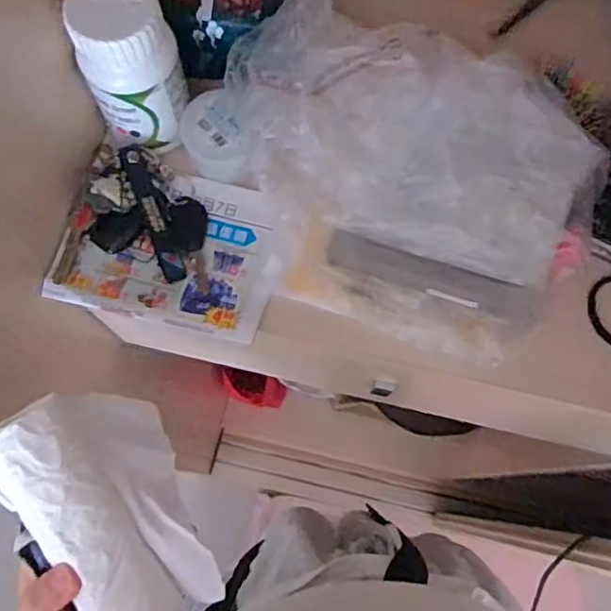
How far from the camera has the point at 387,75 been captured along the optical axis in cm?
32.0

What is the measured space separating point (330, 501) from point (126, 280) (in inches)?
40.34

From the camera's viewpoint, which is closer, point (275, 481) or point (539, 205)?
point (539, 205)

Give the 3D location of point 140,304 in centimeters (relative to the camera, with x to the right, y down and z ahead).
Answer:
(-10.7, -0.1, 39.4)

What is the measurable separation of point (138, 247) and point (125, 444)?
0.14 m

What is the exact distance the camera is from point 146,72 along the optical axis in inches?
13.86

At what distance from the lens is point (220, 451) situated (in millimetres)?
1339

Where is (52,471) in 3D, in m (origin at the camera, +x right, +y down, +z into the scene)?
(-0.120, 0.079, 0.288)

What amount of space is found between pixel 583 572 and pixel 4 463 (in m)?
0.58

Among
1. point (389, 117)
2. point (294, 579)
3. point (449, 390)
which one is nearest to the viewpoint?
point (389, 117)

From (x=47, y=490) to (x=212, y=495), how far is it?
0.94m

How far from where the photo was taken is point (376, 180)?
0.35 m

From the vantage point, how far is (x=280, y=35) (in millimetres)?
322

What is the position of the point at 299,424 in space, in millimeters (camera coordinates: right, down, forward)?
(-12, 262, 1331)

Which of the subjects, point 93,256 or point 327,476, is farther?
point 327,476

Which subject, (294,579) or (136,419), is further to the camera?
(294,579)

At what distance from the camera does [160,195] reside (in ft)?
1.34

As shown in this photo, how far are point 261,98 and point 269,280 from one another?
0.12m

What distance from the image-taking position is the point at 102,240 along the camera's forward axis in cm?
40.5

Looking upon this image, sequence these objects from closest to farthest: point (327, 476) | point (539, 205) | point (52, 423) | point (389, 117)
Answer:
1. point (52, 423)
2. point (389, 117)
3. point (539, 205)
4. point (327, 476)

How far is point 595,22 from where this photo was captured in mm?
461

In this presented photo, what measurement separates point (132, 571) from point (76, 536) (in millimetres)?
34

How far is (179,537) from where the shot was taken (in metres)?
0.32
